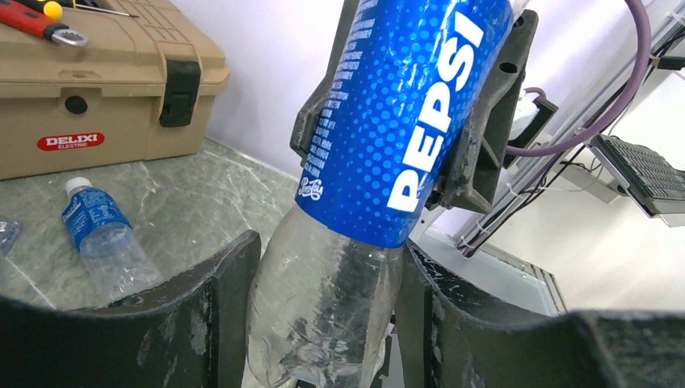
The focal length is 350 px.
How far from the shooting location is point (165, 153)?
61.9cm

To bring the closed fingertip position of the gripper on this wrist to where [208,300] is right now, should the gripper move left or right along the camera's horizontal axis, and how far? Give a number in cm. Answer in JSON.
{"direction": "left", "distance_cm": 2.7}

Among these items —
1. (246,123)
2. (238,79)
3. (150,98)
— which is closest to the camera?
(150,98)

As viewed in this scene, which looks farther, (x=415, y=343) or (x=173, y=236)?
(x=173, y=236)

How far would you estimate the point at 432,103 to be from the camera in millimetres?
94

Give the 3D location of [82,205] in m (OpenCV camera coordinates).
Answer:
(-0.322, 0.012, 0.430)

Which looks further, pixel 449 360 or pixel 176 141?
pixel 176 141

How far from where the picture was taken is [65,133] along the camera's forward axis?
0.475 metres

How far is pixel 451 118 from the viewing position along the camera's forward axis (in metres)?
0.098

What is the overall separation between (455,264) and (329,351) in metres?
0.719

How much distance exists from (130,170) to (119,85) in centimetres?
17.5

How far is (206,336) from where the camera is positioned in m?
0.085

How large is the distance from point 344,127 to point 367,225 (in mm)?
28

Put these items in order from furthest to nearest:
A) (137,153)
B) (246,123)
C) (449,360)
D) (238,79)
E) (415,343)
(246,123)
(238,79)
(137,153)
(415,343)
(449,360)

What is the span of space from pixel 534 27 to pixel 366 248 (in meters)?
0.141

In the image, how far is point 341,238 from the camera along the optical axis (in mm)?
100

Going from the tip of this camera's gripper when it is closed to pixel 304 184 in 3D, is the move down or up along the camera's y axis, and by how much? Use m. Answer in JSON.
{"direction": "up", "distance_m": 0.021}

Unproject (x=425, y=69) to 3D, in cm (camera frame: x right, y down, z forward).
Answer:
(2.2, -3.3, 9.2)

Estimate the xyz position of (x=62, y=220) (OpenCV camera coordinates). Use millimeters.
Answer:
(-380, 33, 469)

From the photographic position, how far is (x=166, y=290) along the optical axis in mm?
84

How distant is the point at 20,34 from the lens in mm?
379

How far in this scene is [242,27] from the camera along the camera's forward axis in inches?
25.62

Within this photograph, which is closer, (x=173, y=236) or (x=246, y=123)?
(x=173, y=236)

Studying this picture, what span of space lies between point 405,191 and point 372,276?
2.7 centimetres

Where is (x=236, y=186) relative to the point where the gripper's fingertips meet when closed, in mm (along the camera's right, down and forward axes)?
(-193, -36, 510)

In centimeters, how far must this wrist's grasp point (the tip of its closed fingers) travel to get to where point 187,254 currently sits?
42.9

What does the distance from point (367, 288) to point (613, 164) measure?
594 millimetres
